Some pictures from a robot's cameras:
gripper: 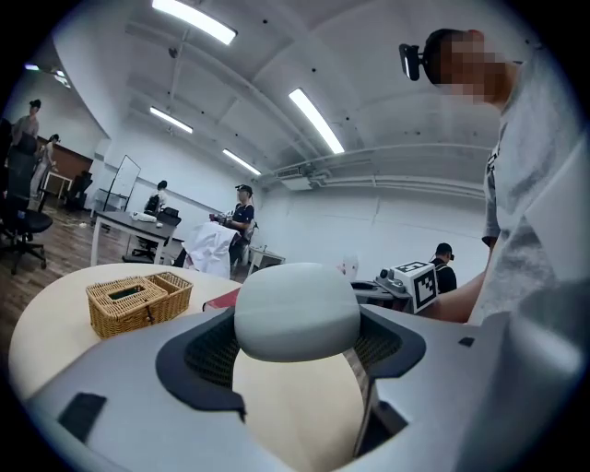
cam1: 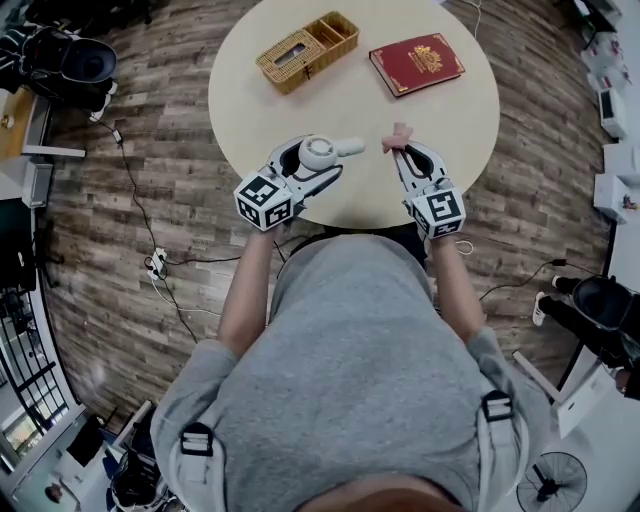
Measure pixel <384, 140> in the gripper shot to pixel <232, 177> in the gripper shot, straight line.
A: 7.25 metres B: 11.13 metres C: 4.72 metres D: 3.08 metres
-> C
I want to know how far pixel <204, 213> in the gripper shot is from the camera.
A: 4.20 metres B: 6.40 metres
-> A
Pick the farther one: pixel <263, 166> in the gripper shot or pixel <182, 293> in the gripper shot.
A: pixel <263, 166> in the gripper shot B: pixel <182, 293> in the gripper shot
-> A
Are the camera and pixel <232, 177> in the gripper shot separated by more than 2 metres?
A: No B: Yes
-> B
